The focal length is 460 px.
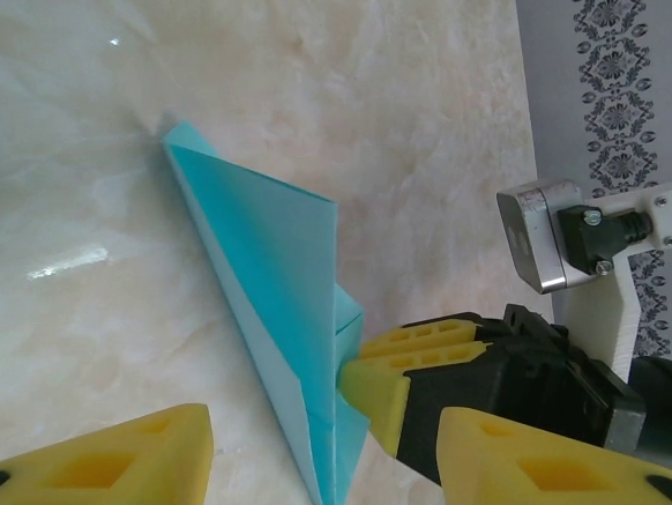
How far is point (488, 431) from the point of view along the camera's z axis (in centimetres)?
7.9

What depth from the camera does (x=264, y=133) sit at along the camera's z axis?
0.686 ft

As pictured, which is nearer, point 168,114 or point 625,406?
point 625,406

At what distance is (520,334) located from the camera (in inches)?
7.20

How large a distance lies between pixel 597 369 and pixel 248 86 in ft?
0.584

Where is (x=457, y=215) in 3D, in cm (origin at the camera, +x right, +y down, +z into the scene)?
(9.7, -2.9, 36.5)

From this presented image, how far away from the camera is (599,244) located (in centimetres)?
15.1

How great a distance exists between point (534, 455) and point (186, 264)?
13.9cm

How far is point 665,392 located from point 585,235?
0.228 ft

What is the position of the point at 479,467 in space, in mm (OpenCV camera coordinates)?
(22, 34, 71)

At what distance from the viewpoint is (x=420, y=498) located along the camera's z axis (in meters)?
0.301

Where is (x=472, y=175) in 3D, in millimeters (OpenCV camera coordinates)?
(116, -66, 392)

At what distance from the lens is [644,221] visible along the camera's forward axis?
152mm

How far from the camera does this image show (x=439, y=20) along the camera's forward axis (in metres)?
0.357

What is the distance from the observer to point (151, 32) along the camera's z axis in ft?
0.549

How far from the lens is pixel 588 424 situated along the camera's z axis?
148 millimetres

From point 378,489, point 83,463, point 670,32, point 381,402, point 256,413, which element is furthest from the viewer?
point 670,32

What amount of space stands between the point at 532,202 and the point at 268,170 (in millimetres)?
113

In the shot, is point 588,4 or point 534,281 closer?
point 534,281

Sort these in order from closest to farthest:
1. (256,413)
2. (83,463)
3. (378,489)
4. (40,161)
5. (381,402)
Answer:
(83,463) → (40,161) → (381,402) → (256,413) → (378,489)

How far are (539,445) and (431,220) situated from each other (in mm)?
265

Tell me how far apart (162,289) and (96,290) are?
0.078ft

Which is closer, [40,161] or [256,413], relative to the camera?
[40,161]
